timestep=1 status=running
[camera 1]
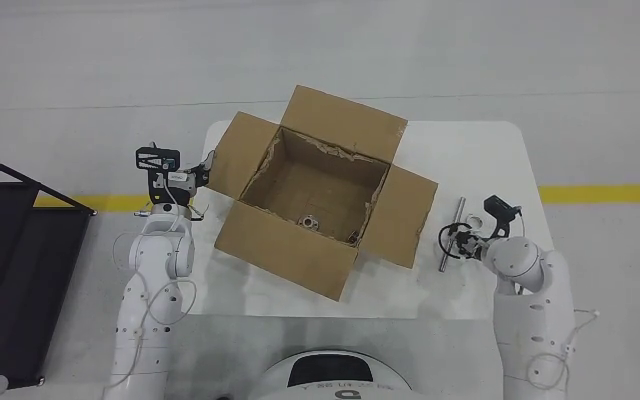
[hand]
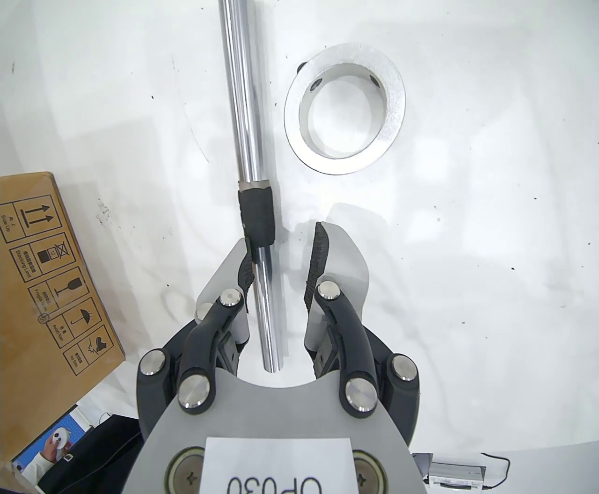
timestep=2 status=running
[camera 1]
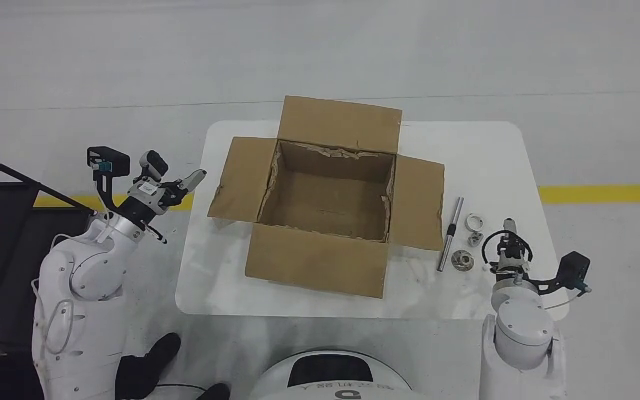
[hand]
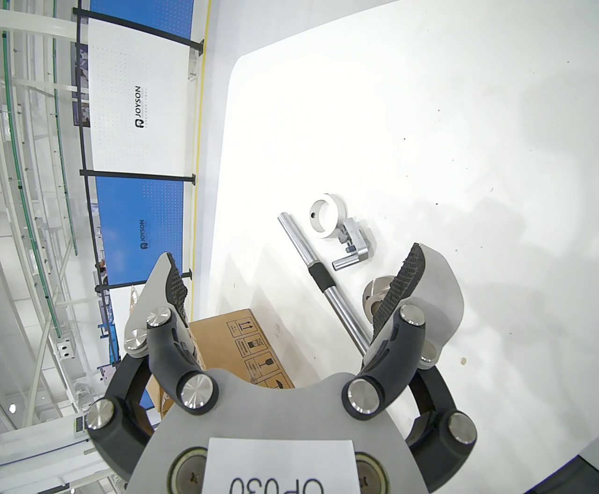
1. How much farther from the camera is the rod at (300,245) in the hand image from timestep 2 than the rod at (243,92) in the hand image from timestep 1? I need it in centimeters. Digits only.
17.5
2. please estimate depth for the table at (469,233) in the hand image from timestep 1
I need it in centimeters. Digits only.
10.3
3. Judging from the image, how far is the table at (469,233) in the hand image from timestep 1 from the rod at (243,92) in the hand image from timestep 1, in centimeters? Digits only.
12.8
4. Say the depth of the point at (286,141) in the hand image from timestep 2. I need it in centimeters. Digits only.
30.9
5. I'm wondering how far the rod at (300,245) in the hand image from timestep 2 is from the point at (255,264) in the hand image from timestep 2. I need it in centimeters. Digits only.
15.6
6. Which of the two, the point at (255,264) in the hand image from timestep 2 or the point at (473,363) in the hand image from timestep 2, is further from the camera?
point at (255,264) in the hand image from timestep 2
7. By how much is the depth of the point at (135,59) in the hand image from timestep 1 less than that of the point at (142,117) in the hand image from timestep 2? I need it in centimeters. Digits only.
220.4
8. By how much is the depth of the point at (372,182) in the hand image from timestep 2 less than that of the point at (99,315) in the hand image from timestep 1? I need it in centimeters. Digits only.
3.6
